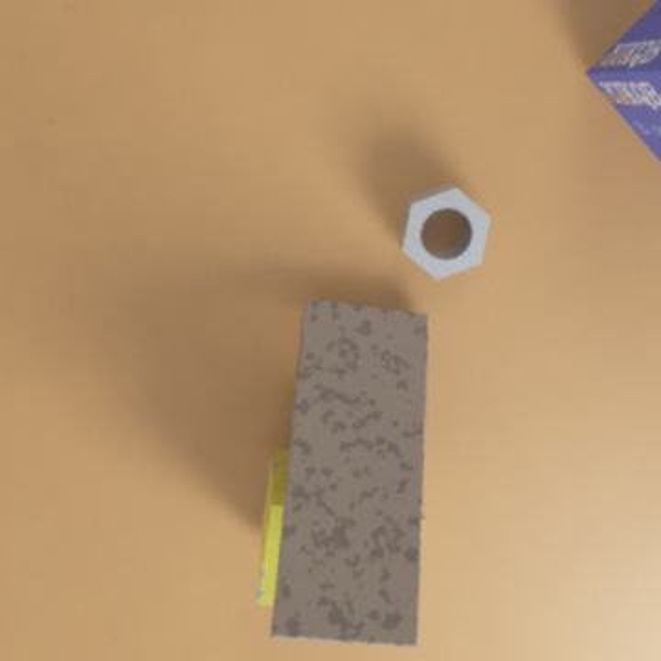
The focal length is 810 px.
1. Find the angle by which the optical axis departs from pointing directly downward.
~17 deg
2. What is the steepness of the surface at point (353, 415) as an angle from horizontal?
~39 deg
